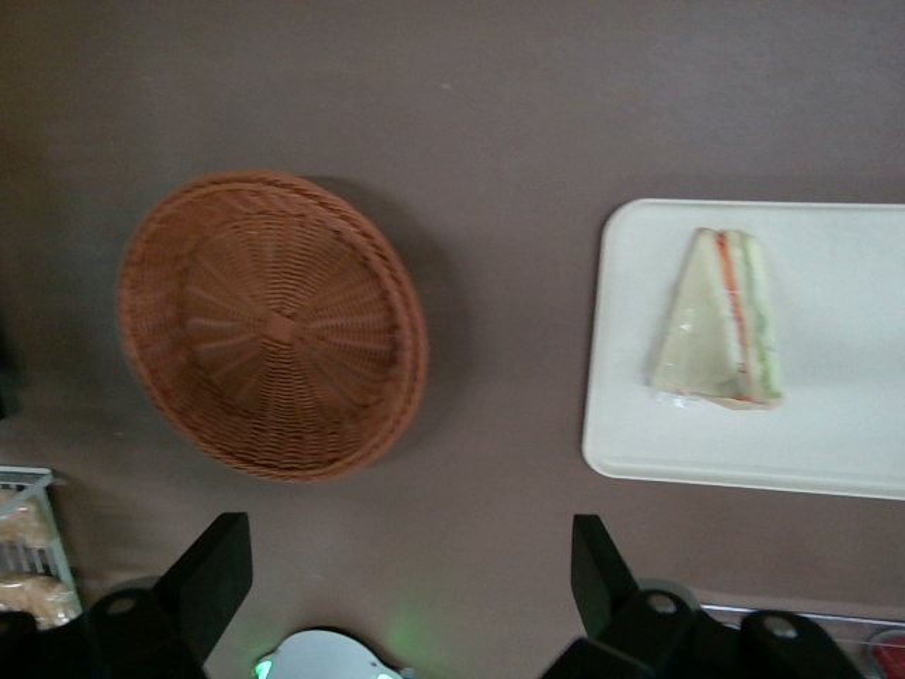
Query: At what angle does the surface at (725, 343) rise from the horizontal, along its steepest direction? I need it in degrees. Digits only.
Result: 77
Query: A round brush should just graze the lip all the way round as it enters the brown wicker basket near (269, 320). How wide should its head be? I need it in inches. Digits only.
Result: 10.8
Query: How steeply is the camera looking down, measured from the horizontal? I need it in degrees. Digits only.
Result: 69
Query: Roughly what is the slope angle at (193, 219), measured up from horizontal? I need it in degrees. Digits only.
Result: 54
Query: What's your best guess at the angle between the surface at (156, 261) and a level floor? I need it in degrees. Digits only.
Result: 57
